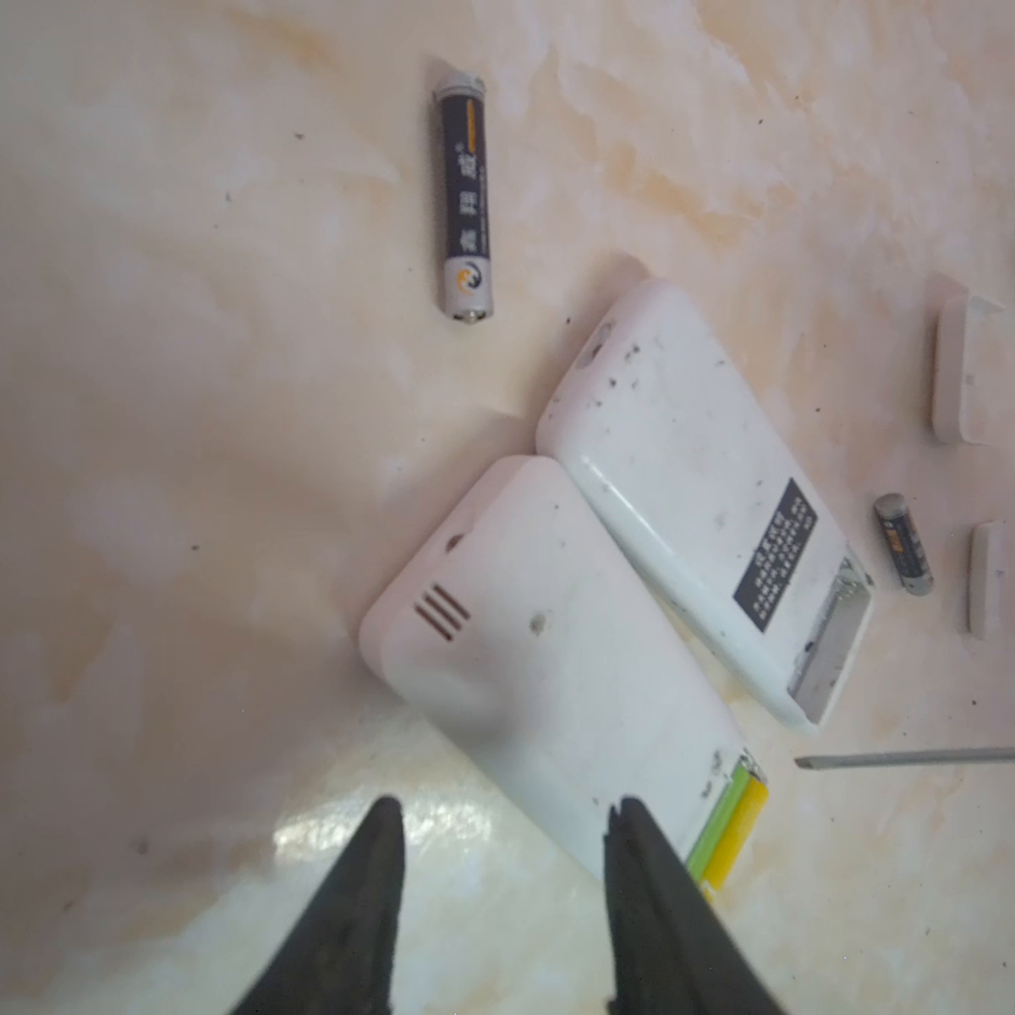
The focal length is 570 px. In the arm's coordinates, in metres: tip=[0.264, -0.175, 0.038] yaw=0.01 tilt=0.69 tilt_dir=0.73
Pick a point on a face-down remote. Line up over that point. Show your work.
Face-down remote: at (557, 670)
Going straight down, the gripper lands at: (420, 758)
Offset right in the image ~ 0.021 m
Offset up in the image ~ 0.020 m
Image right, in the arm's axes = (cos(yaw), sin(yaw)) = (cos(0.01), sin(0.01)) = (1.000, 0.010)
Image up, in the arm's axes = (-sin(yaw), cos(yaw)) = (-0.010, 1.000)
Move = offset right * image right + offset up * image up = 0.021 * (1.000, 0.010) + 0.020 * (-0.010, 1.000) = (0.021, 0.020) m
Target = tip + move = (0.264, -0.175) + (0.021, 0.020) = (0.285, -0.155) m
Distance to move = sqrt(0.021**2 + 0.020**2) = 0.029 m
Lined up already (within 0.02 m)? 0.029 >= 0.02, so no
